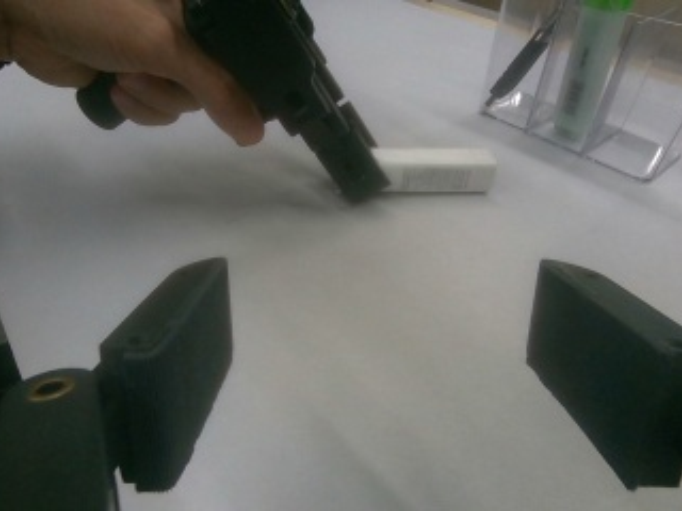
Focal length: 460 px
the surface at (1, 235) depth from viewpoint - 23.4 cm.
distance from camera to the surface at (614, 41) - 25.6 cm.
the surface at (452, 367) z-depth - 18.0 cm.
